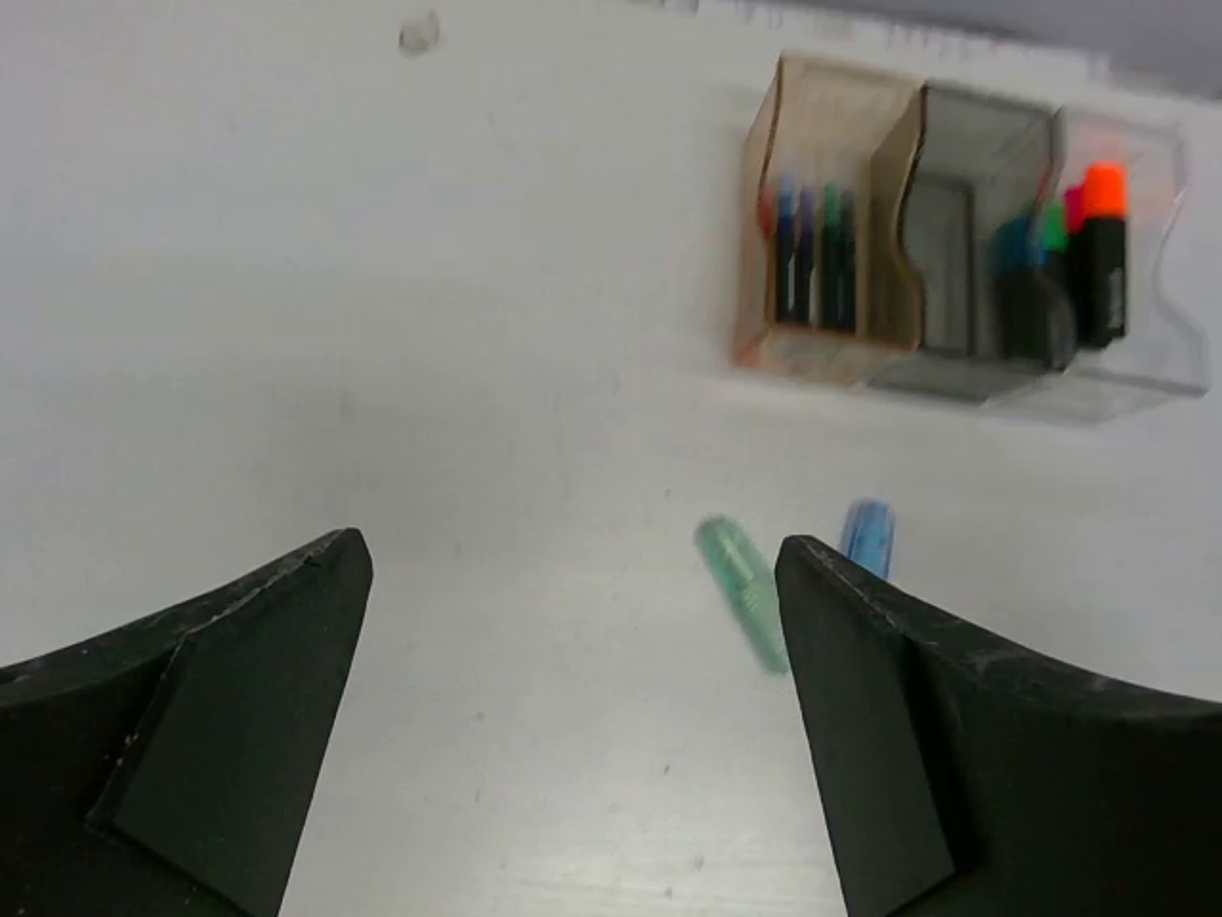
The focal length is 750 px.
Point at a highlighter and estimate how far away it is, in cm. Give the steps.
Pixel: (1104, 195)
Endpoints: (1102, 346), (1105, 163)
Span in the image = sqrt((1105 - 1102)^2 + (346 - 163)^2) = 183 px
Physical span: about 11.1 cm
Depth = focal length * physical span / span in the image = 750 * 11.1 / 183 = 45.5 cm
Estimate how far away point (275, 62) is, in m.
0.427
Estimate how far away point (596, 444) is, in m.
0.399
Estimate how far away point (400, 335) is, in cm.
39.8
